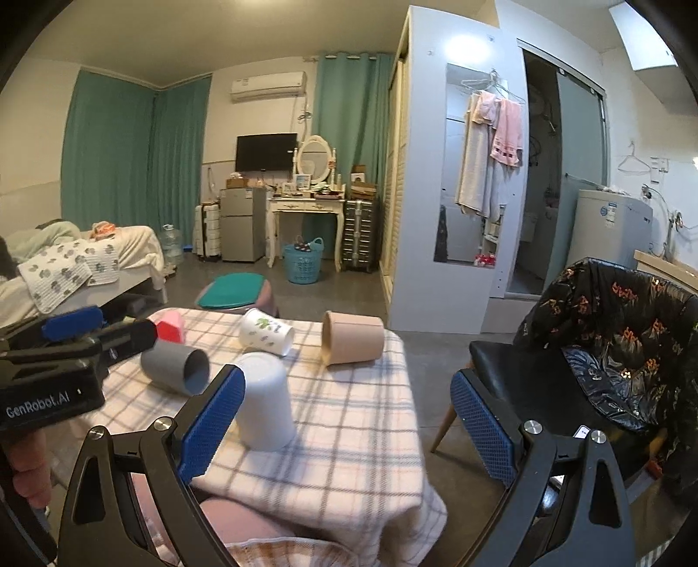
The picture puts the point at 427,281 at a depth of 1.5m.
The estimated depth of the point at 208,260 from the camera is 2.8m.
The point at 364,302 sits 2.0m from the camera.
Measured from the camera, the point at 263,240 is 2.9m away.
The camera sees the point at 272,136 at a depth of 2.5m.
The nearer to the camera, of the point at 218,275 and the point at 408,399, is the point at 408,399.
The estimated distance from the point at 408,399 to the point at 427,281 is 1.2m.
